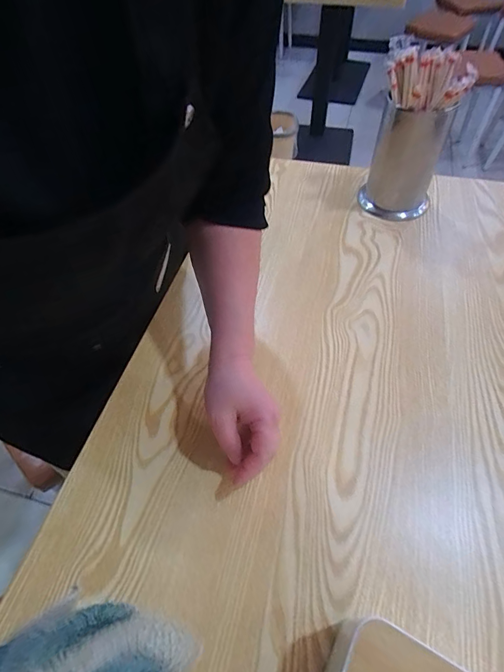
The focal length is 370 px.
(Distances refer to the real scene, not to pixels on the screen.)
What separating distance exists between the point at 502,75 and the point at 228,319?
6.777ft

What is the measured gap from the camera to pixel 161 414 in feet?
1.426

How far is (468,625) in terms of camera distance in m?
0.316

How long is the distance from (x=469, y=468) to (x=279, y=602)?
23.4 centimetres

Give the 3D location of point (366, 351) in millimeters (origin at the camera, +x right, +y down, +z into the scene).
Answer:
(147, 20, 479)

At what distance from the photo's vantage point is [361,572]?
0.340 metres

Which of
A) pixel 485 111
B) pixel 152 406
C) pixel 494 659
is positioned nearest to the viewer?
pixel 494 659

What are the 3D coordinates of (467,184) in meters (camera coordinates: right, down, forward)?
(0.392, -0.275, 0.679)

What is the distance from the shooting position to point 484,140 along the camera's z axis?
2.028 metres

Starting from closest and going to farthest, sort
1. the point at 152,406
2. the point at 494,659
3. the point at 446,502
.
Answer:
1. the point at 494,659
2. the point at 446,502
3. the point at 152,406

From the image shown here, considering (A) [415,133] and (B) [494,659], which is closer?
(B) [494,659]

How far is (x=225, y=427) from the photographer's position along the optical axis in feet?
1.149

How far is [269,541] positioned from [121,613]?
0.148 metres

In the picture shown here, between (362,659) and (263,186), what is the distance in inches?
15.53

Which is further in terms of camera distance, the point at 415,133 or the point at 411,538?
the point at 415,133

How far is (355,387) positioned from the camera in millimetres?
450

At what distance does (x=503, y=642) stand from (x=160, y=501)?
0.322 metres

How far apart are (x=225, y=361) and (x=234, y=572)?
7.63 inches

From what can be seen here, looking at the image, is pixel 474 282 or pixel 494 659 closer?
pixel 494 659

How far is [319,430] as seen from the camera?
0.420 metres

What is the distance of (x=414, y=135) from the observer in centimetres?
54.1

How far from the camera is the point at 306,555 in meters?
0.350

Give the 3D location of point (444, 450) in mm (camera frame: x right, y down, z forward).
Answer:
(209, 124, 405)
